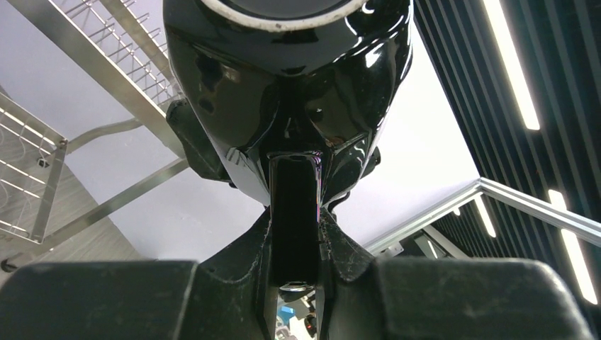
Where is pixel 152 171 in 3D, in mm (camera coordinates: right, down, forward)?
(-391, -1, 805)

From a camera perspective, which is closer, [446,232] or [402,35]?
[402,35]

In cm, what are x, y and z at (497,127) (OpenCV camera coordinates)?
(173.5, -39.0, 267.8)

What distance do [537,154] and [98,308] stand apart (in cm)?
303.6

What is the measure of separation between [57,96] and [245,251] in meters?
0.888

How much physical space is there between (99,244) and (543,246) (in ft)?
12.253

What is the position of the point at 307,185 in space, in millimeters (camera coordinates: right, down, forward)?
(2, 4, 96)

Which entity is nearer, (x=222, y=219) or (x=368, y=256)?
(x=368, y=256)

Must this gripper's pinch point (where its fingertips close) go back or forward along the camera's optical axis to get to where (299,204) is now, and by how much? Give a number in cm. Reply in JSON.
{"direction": "back", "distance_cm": 5.2}

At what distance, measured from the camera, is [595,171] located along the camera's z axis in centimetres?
200.4

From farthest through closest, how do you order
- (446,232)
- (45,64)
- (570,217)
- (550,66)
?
(446,232) > (550,66) > (45,64) > (570,217)

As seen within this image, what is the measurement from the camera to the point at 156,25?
715 mm

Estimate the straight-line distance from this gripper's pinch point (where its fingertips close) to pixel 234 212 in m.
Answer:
0.730

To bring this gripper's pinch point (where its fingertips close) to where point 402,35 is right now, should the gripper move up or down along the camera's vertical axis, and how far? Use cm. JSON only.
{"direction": "up", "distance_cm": 5.9}

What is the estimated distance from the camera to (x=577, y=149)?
6.728 feet

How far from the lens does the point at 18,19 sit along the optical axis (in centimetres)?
68.5

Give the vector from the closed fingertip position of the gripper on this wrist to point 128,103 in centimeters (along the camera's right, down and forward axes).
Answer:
(-21.7, -10.6, 23.8)

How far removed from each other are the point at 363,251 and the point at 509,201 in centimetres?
87.5

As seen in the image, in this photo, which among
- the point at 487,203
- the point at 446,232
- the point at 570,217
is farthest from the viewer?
the point at 446,232

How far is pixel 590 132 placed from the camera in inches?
75.08

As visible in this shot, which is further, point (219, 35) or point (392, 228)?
point (392, 228)

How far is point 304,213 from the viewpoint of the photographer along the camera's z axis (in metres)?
0.098

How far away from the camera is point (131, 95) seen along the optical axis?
383 millimetres

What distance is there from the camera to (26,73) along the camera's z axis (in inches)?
28.04

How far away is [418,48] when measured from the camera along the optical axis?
0.779 m

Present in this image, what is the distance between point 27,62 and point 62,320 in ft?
3.123

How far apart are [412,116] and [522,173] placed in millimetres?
2504
